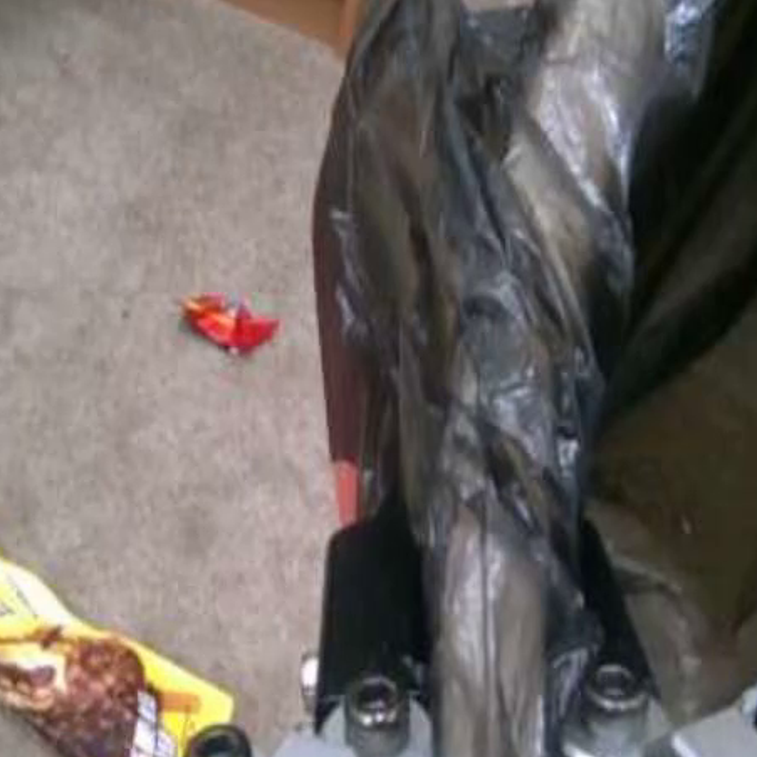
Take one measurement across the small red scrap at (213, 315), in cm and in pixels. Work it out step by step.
Real size: about 6.5 cm
Opposite edges: (186, 302), (265, 341)
Apparent size = sqrt((265 - 186)^2 + (341 - 302)^2) = 88 px
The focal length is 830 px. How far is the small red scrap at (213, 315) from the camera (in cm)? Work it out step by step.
Depth = focal length * real size / apparent size = 830 * 6.5 / 88 = 61.3 cm
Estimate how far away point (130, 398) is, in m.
0.584
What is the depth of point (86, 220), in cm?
66.8
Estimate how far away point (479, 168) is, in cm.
13.0
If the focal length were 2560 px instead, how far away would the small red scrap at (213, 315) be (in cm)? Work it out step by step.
Depth = focal length * real size / apparent size = 2560 * 6.5 / 88 = 189.1 cm
